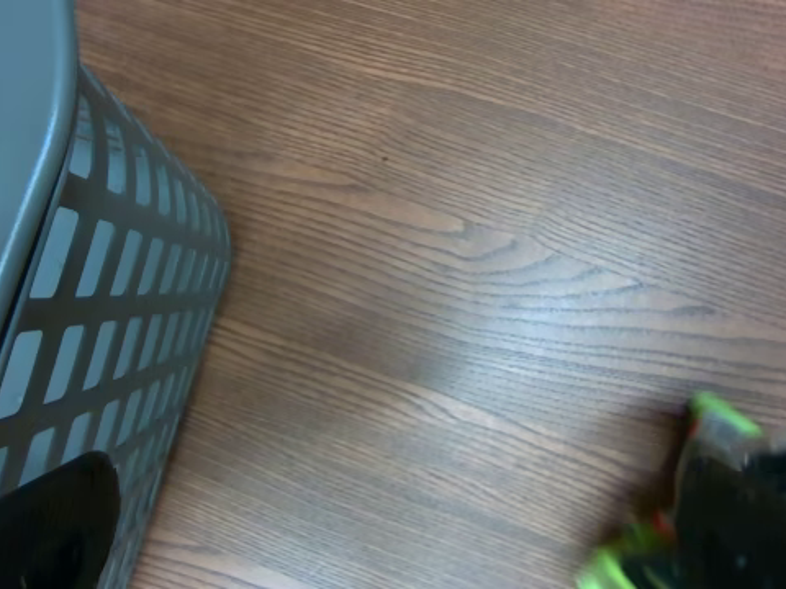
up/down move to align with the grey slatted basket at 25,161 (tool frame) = 50 millimeters up
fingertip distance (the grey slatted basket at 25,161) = 95 millimeters
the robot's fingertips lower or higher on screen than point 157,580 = higher
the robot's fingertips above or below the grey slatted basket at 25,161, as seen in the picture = below
